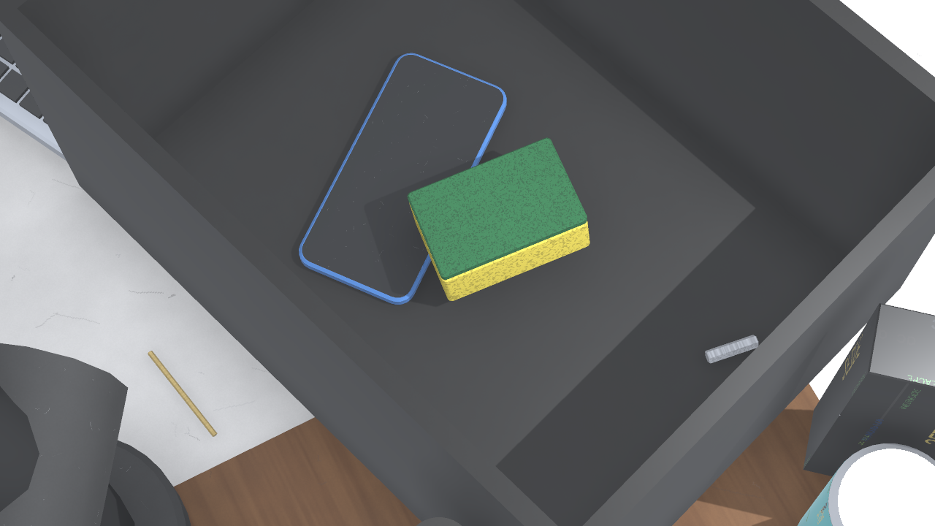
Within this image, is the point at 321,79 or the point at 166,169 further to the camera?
the point at 321,79

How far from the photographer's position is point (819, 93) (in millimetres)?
947

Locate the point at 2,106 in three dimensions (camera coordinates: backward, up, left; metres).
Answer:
(-1.101, 0.096, 0.286)

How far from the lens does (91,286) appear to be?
1.073 meters

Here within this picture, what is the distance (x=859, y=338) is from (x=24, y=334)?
1.597ft

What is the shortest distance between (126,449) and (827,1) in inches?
17.75

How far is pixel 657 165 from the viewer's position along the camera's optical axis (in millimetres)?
1094

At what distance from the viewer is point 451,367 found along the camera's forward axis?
3.438 feet

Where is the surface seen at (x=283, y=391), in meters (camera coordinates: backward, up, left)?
(-1.049, -0.076, 0.108)

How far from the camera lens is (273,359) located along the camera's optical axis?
3.293 ft

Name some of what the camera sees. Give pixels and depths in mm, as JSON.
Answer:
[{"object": "sponge", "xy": [500, 218], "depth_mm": 1025}]

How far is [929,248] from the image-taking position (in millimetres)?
1079

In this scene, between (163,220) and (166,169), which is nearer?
(166,169)

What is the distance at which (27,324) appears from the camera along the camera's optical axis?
41.93 inches

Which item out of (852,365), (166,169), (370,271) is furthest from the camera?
(370,271)

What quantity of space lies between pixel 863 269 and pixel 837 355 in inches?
8.93

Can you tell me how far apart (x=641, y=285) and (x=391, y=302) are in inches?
5.88

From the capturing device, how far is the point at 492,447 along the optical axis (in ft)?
3.381
